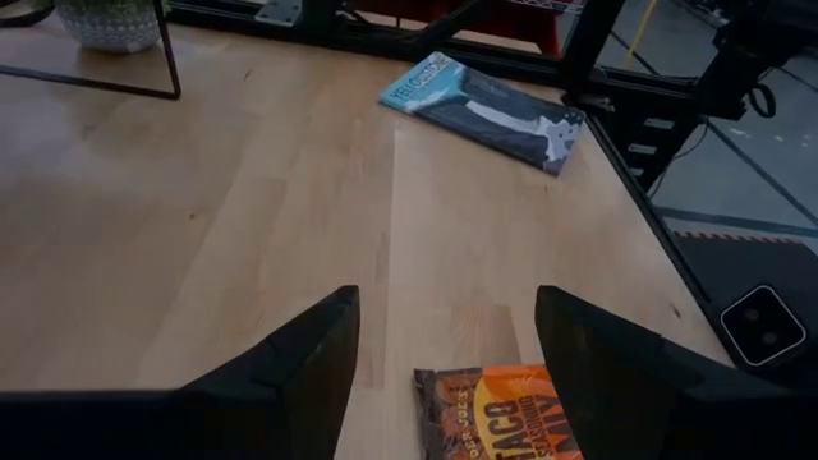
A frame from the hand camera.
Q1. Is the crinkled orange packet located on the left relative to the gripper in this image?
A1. nope

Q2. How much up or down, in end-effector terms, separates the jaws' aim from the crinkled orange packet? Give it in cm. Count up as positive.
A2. -11.4

